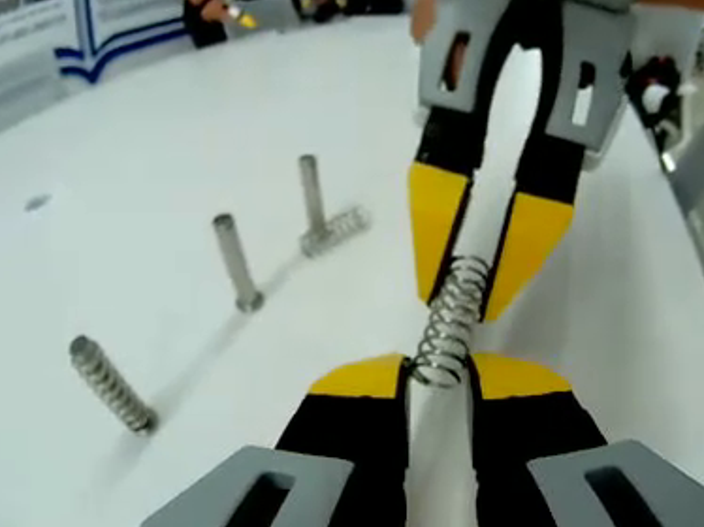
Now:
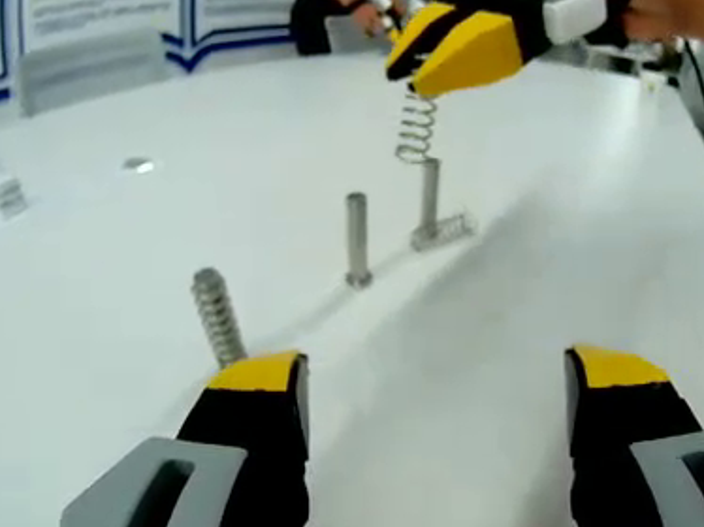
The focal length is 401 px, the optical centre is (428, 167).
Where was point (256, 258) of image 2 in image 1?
[150, 294]
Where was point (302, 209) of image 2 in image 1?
[191, 228]
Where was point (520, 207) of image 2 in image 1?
hidden
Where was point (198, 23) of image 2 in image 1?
[96, 30]
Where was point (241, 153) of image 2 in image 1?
[133, 172]
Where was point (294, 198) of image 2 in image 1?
[183, 216]
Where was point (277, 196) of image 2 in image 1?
[167, 217]
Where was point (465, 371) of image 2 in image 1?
hidden
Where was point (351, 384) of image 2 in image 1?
[255, 427]
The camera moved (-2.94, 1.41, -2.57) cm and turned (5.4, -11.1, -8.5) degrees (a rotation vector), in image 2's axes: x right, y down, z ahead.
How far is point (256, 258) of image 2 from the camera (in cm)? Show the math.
In image 1: (150, 294)
Lens distortion: too large to triangulate
Depth by eye ~ 24.6 cm
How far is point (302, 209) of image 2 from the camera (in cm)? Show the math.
In image 1: (191, 228)
Lens distortion: too large to triangulate
Depth by eye ~ 31.4 cm
